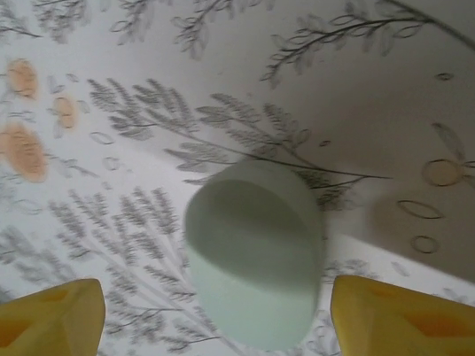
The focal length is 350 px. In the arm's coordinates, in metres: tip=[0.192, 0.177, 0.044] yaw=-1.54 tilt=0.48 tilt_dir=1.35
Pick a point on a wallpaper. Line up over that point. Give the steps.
Wallpaper: pixel (101, 78)
Spot straight below the gripper: (260, 232)
Error right in the image ≈ -0.065 m
Error up in the image ≈ 0.052 m
Image right, in the arm's axes = (cos(yaw), sin(yaw)) = (cos(-1.54), sin(-1.54)) = (0.031, -1.000)
Image up, in the arm's axes = (-sin(yaw), cos(yaw)) = (1.000, 0.031)
Move = error right · image right + error up · image up = -0.065 · (0.031, -1.000) + 0.052 · (1.000, 0.031) = (0.050, 0.067) m
Goal = tip + move = (0.192, 0.177) + (0.050, 0.067) = (0.242, 0.244) m
Distance to move = √(0.050² + 0.067²) = 0.084 m
Lined up before moving (within 0.02 m)? 0.084 ≥ 0.02, so no
